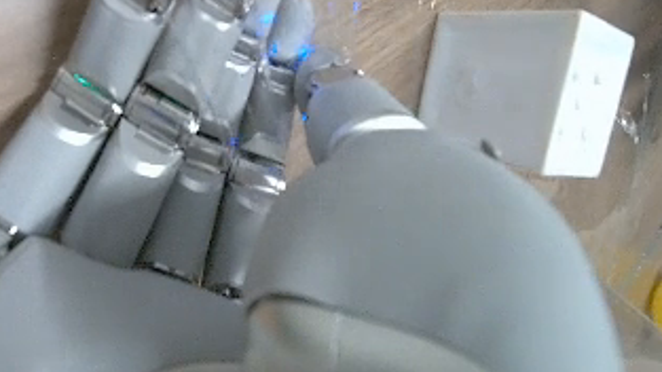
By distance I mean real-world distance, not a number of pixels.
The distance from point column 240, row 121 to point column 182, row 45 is 2.5cm.
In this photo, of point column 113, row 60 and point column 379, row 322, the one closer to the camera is point column 379, row 322.
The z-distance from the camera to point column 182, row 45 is 9.3cm.
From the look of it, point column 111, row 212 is 8.6cm from the camera.
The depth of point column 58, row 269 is 6.3cm.
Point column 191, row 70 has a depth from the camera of 9.5cm.
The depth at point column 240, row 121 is 11.2cm.
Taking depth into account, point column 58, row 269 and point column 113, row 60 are 4.1cm apart.
